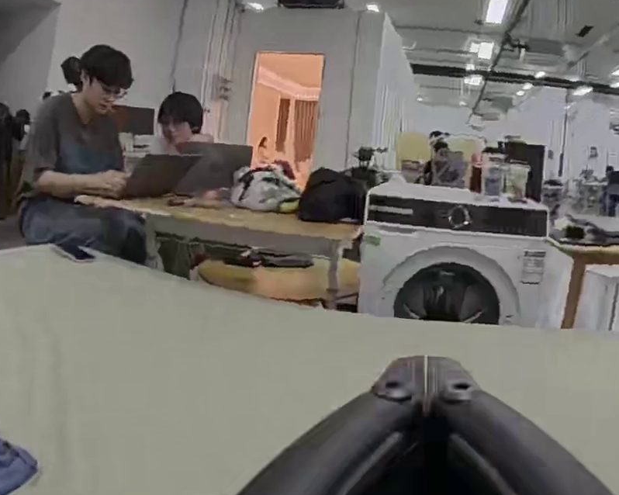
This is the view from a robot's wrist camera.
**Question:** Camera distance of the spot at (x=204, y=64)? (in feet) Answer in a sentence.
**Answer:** I'd say 19.2 ft.

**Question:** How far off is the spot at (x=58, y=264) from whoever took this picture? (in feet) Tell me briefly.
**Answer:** Somewhere near 4.0 ft.

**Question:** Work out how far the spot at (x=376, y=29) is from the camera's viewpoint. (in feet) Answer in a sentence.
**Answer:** The depth is 19.2 ft.

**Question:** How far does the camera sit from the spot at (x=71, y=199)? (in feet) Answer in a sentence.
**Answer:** Its depth is about 5.4 ft.

